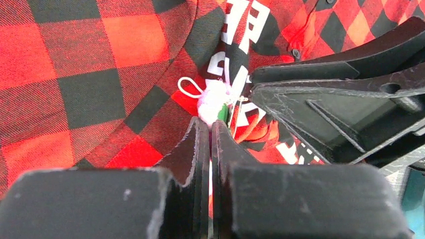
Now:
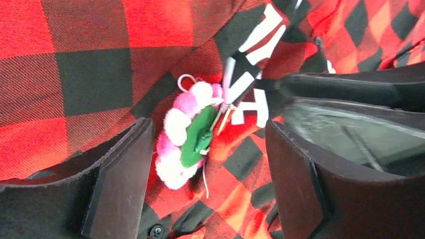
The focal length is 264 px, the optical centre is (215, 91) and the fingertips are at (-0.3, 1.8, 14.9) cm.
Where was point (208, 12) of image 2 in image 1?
[175, 27]
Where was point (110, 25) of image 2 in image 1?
[98, 52]
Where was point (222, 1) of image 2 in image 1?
[182, 15]
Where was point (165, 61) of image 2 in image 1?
[149, 76]
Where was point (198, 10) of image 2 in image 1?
[168, 28]
